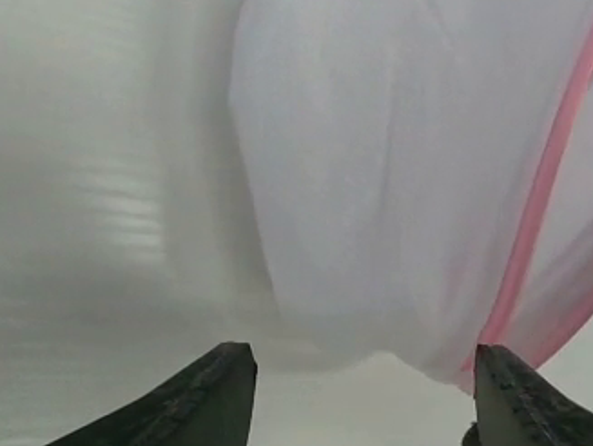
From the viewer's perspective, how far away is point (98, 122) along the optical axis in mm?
220

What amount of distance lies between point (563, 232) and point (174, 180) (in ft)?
0.406

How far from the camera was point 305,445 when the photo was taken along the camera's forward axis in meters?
0.271

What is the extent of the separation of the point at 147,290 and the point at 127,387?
3.1 cm

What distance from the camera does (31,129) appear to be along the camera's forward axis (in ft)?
0.685

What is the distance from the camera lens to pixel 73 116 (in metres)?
0.216

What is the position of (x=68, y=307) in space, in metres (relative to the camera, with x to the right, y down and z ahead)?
(-0.066, 0.025, 0.215)

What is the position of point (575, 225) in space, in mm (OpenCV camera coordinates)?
(70, 0, 171)

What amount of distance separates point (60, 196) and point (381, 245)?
0.307 feet

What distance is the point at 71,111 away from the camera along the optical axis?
0.706 feet

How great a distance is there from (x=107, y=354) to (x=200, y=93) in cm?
8.8

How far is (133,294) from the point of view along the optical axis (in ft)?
0.747

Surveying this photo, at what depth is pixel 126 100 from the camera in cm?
22.5

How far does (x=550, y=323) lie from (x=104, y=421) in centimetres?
11.9

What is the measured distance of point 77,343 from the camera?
0.714ft

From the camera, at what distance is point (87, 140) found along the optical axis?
0.218 metres

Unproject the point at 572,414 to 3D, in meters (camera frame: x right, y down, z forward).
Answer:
(0.039, 0.027, 0.096)
